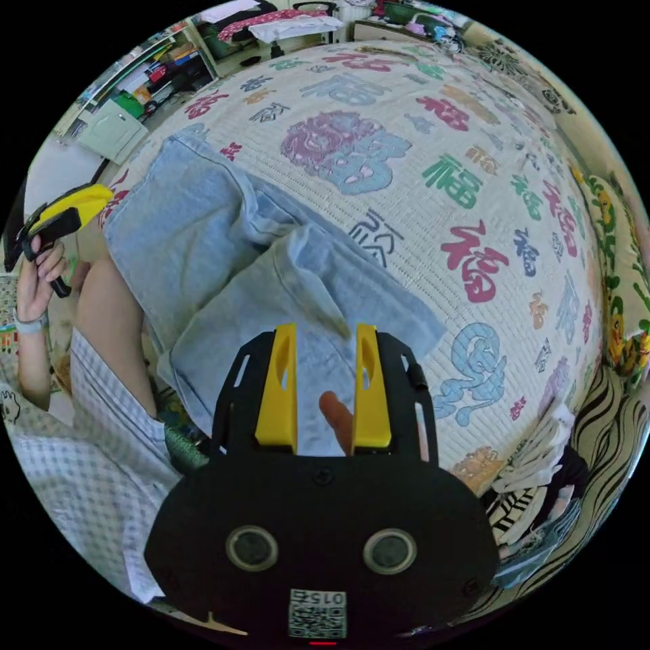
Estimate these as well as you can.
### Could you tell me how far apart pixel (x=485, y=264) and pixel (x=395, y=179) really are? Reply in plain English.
It's about 22.3 cm.

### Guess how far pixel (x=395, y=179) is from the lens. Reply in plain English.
Approximately 25.8 cm.

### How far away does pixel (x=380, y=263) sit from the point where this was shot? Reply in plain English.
Looks like 27.6 cm.

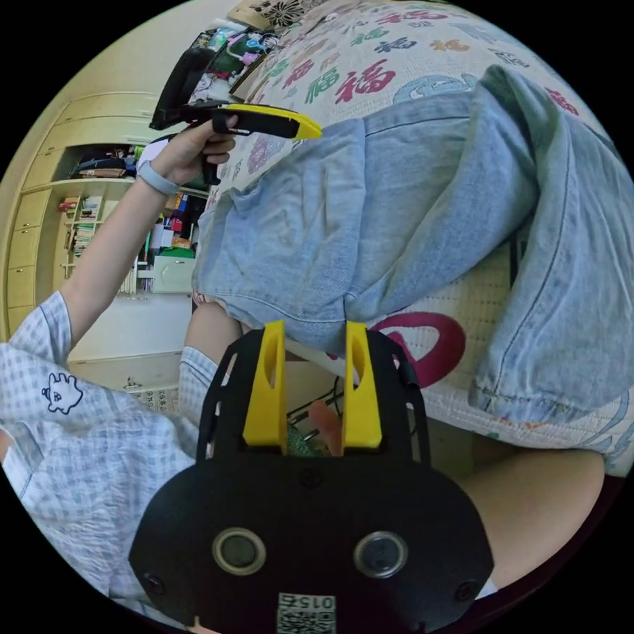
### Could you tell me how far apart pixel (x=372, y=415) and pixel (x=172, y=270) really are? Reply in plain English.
It's about 313.7 cm.

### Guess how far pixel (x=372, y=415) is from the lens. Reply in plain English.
Approximately 6.5 cm.

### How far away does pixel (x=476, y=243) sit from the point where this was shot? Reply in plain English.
Looks like 11.4 cm.

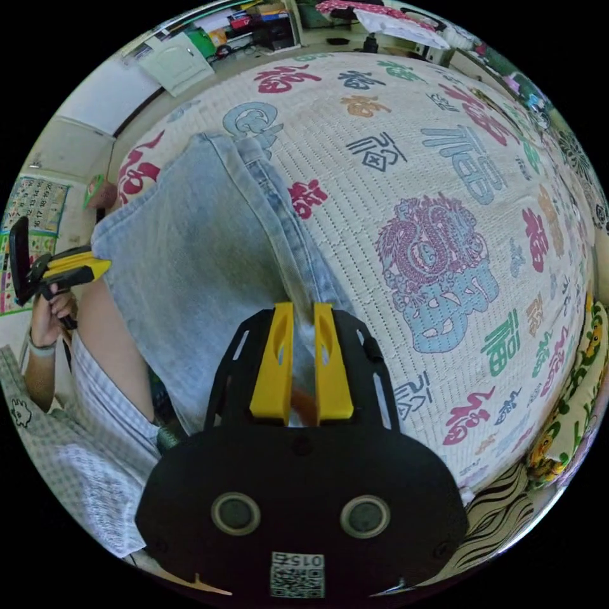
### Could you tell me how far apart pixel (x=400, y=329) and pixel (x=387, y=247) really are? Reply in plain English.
It's about 11.4 cm.

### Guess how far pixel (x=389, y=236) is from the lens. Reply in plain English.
Approximately 21.4 cm.

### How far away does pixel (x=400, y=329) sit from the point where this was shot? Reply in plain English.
Looks like 23.0 cm.

